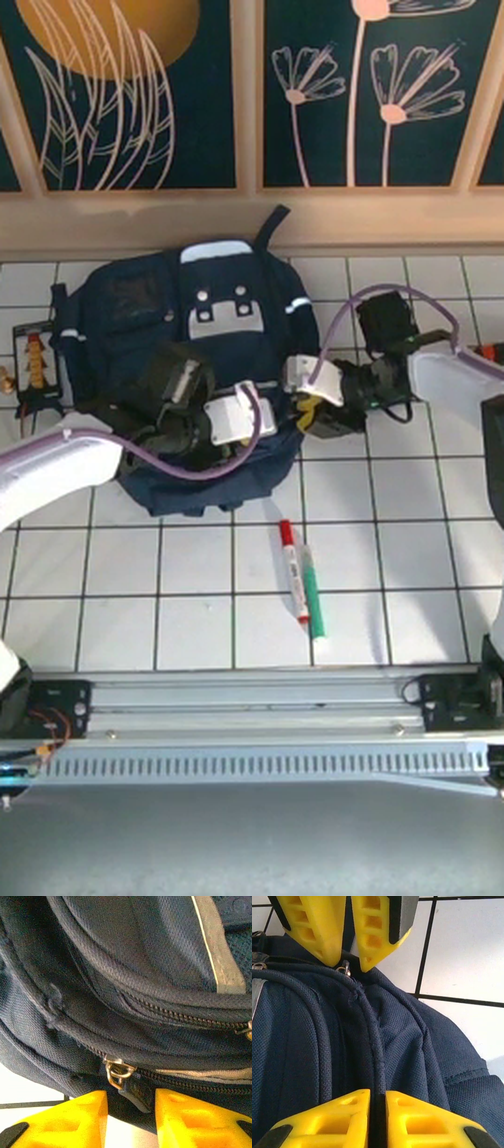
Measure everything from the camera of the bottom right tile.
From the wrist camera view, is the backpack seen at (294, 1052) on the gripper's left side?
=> Yep.
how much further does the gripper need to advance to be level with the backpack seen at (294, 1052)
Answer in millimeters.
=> 28 millimetres.
